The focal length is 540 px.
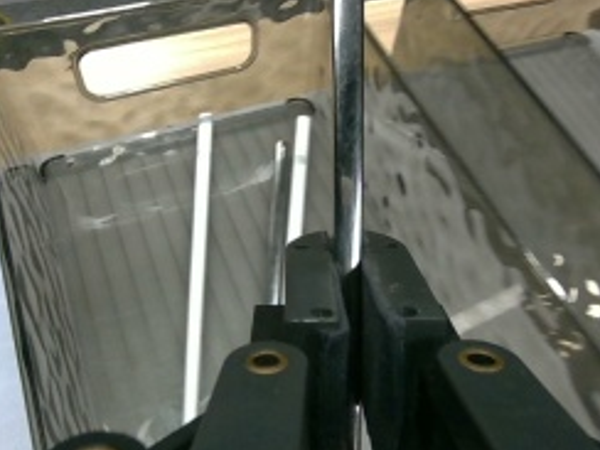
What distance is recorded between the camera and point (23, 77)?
228 mm

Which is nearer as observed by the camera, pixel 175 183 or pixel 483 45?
pixel 483 45

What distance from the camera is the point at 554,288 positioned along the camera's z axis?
165mm

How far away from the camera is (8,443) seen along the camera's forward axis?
0.20 metres

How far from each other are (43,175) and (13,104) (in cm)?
4.1

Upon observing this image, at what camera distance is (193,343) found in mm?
214

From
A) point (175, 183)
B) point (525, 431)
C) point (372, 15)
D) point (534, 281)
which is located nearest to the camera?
point (525, 431)

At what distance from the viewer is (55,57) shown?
228mm

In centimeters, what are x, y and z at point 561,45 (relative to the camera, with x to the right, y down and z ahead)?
(17.3, -11.9, 35.5)

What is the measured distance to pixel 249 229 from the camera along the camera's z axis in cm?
25.2

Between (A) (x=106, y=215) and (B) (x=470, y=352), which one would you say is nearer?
(B) (x=470, y=352)

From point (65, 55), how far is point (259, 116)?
0.333ft

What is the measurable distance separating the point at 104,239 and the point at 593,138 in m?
0.27

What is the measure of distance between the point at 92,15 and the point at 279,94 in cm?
10.5

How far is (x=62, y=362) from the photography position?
0.18 meters

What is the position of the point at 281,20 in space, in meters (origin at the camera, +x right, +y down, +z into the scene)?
(-0.009, -0.097, 0.255)

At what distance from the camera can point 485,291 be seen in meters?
0.20

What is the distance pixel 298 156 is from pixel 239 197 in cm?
3.8

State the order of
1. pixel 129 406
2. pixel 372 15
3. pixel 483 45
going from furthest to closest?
1. pixel 372 15
2. pixel 483 45
3. pixel 129 406

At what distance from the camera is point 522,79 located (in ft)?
0.71

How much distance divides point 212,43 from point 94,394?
0.561 feet

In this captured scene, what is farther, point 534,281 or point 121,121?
point 121,121

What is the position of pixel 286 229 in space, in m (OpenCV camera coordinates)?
(-0.006, 0.002, 0.252)
